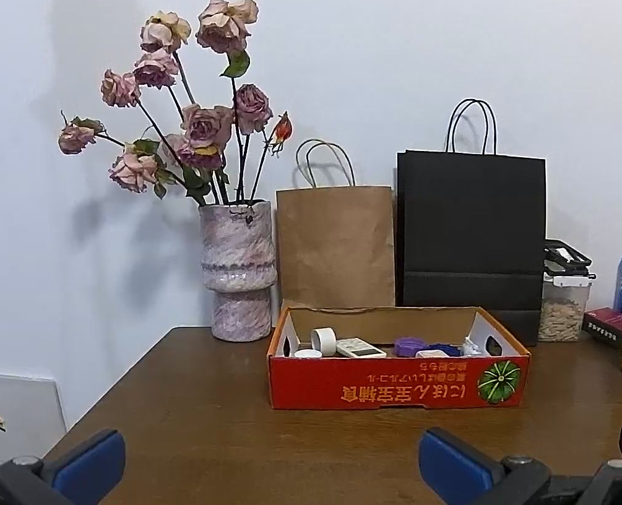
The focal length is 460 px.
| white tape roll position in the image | x=323, y=340 |
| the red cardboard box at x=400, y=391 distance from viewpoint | 53.7 centimeters |
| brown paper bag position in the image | x=335, y=246 |
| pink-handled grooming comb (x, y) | Not found |
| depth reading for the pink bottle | Not found |
